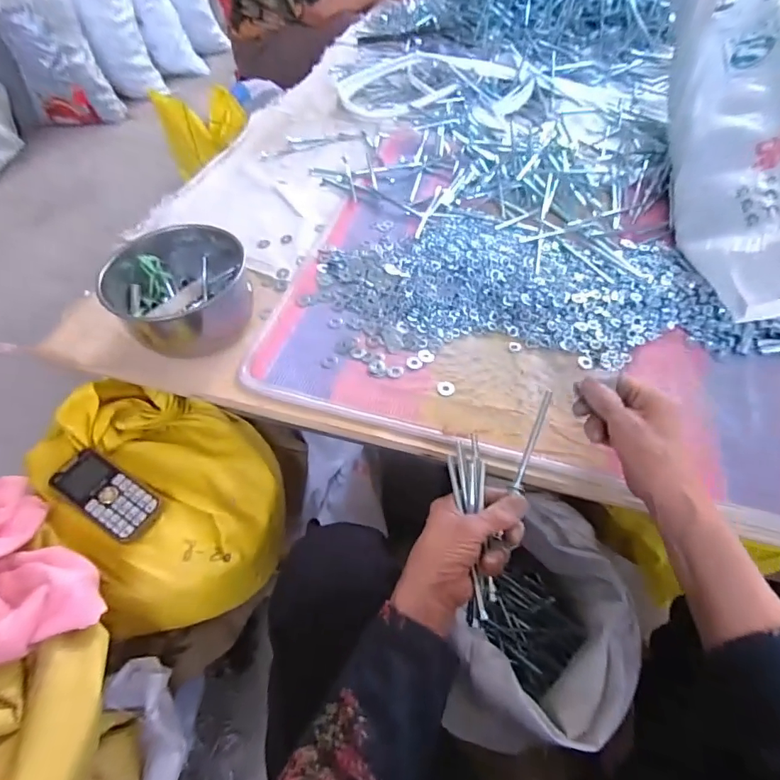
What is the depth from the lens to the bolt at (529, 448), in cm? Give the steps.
Edges: (548, 390), (516, 493)
Physical span parallel to the image plane ~ 10.1 cm
Span in pixels = sqrt((548 - 516)**2 + (493 - 390)**2) = 108 px
Focal length ~ 450 px
Distance from the camera = focal length * physical span / span in pixels = 450 * 10.1 / 108 = 42.1 cm
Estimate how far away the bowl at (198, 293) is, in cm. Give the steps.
Edges: (96, 293), (253, 293)
Physical span parallel to the image plane ~ 19.7 cm
Span in pixels = 253 - 96 = 157 px
Distance from the camera = focal length * physical span / span in pixels = 450 * 19.7 / 157 = 56.5 cm
